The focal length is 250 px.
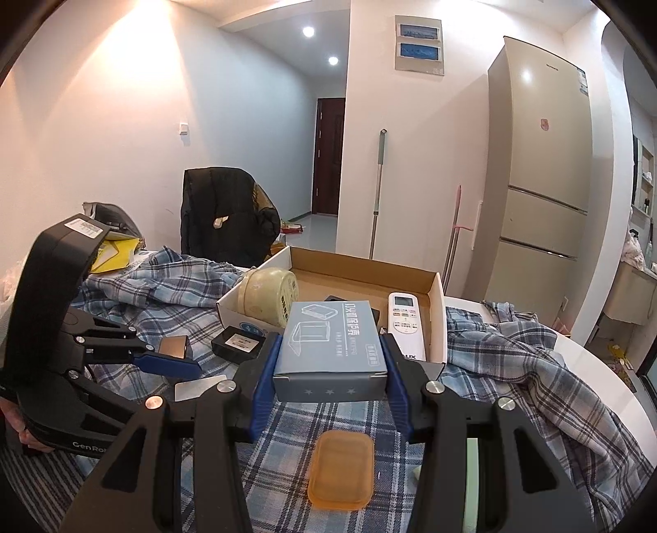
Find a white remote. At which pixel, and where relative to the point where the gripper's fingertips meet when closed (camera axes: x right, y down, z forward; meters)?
(405, 324), offset (0.088, 0.022, 0.147)

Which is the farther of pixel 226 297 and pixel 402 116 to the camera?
pixel 402 116

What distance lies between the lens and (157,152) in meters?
1.399

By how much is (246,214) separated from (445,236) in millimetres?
1234

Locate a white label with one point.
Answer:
(238, 342)

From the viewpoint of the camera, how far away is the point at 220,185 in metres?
1.325

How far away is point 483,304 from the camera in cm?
37.5

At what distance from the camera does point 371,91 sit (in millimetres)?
1303

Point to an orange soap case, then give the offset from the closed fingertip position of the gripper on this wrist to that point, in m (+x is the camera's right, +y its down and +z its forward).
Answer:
(341, 472), offset (0.008, 0.090, -0.005)

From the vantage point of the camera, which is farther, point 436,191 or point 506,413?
point 436,191

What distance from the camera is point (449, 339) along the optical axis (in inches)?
10.70

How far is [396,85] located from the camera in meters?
1.235

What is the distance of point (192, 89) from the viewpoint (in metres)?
1.451

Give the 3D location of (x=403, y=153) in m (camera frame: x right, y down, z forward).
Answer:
(0.472, -0.750, 1.402)

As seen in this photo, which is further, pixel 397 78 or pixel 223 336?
pixel 397 78

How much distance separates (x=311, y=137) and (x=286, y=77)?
4.279ft

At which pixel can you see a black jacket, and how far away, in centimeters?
(226, 213), 136.5 centimeters

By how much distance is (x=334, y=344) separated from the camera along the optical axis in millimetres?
110

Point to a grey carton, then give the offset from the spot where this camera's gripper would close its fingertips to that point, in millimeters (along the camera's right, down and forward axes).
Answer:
(331, 353), offset (0, -2, -25)

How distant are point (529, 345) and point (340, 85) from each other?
463.2cm

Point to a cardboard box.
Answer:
(435, 287)

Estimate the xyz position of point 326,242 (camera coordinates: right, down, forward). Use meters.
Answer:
(-0.009, -0.365, 2.969)

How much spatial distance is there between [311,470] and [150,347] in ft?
0.498
